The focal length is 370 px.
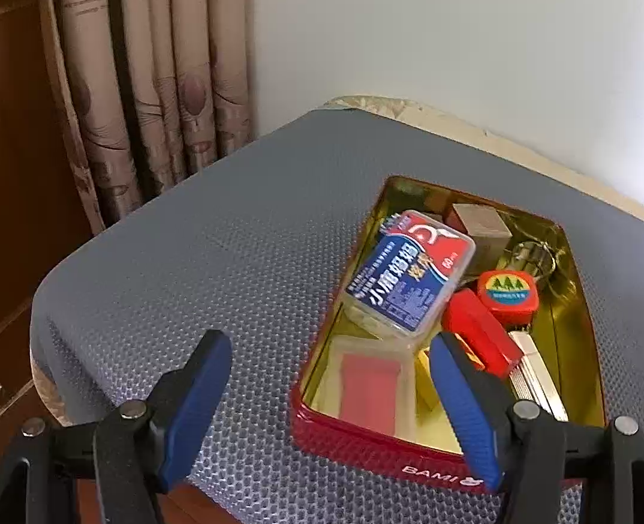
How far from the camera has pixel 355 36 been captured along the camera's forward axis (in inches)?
21.82

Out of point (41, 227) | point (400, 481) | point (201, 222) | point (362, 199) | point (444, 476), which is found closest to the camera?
point (444, 476)

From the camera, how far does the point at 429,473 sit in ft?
0.520

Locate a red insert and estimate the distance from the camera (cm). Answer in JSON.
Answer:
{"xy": [370, 383], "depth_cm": 20.4}

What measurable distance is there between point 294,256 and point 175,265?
100mm

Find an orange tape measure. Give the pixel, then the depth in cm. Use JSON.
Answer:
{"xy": [505, 290], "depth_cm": 23.5}

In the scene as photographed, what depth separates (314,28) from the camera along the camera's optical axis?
1.901 ft

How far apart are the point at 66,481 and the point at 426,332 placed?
0.645 feet

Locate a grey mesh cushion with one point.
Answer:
(190, 278)

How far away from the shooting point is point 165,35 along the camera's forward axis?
0.524 m

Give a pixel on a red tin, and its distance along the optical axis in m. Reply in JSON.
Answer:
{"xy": [370, 439], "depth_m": 0.148}

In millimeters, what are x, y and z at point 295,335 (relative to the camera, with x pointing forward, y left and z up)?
(247, 18, -50)

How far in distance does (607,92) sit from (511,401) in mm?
560

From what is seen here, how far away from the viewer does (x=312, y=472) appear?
0.181 metres

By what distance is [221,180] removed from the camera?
38.4 cm

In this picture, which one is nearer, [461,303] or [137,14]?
[461,303]

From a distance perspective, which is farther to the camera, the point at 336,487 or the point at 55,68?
the point at 55,68

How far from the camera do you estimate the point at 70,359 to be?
0.800ft

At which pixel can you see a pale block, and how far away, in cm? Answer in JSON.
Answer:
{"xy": [479, 228], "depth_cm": 27.3}

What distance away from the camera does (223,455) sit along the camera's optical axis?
0.607 ft

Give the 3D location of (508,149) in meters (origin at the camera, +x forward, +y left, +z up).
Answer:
(0.496, -0.289, 0.169)

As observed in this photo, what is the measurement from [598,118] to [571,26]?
148mm
